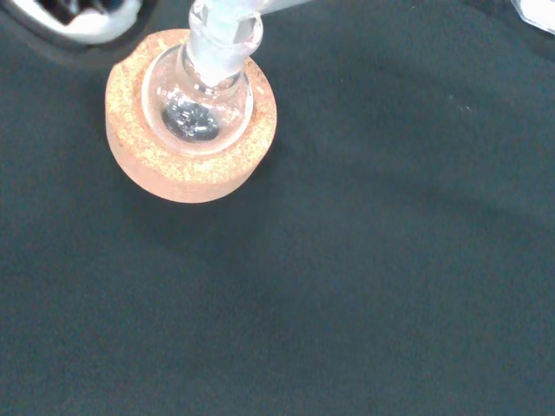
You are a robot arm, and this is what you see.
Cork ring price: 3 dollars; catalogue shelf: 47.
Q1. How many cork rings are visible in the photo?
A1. There is one cork ring visible.

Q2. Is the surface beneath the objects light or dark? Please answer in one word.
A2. Dark

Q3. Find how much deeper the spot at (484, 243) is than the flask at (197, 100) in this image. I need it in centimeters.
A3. 8.0cm

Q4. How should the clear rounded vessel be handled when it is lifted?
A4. It should be gripped gently and kept upright, as it may be fragile.

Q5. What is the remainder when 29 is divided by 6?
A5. The remainder is 5.

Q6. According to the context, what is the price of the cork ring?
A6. The cork ring costs 3 dollars.

